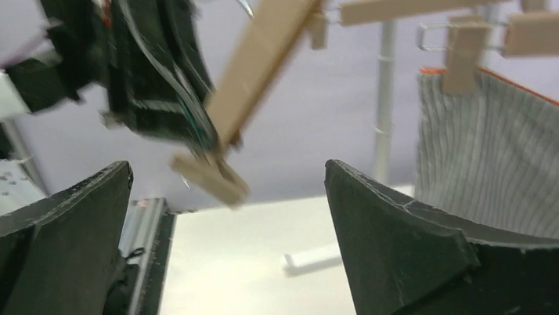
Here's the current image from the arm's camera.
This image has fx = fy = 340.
Only counting the approach direction, the grey striped underwear seen at (x=492, y=131) is forward of the fingertip plane by 8 cm.
Lining my fingers up with the grey striped underwear seen at (x=492, y=131) takes a sideways move of 20 cm to the right.
